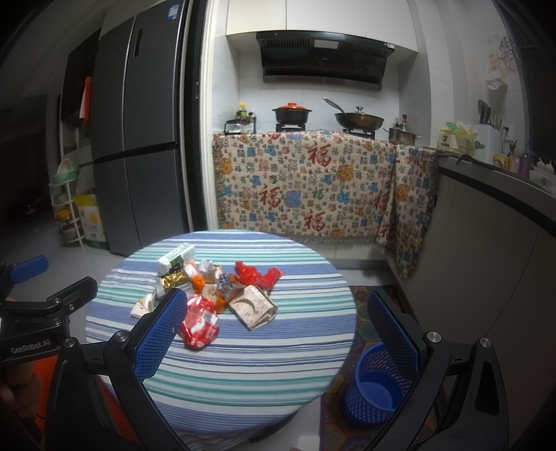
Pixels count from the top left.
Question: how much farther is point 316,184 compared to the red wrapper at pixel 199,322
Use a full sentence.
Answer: The offset in depth of point 316,184 relative to the red wrapper at pixel 199,322 is 29 inches.

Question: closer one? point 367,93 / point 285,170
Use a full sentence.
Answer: Between point 367,93 and point 285,170, the one closer to the camera is point 285,170.

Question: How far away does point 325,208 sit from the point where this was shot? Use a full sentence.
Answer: Point 325,208 has a depth from the camera of 44 inches.

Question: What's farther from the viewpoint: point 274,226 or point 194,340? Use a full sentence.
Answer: For point 274,226 versus point 194,340, the deeper object is point 274,226.

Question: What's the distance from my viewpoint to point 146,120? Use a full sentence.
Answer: The estimated depth of point 146,120 from the camera is 37 inches.

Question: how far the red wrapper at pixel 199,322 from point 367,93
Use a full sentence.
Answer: The red wrapper at pixel 199,322 and point 367,93 sit about 73 inches from each other.

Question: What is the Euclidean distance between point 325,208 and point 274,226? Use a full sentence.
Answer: The distance separating point 325,208 and point 274,226 is roughly 11 inches.

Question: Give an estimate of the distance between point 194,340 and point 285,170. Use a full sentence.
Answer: As the crow flies, point 194,340 to point 285,170 is 35 inches.

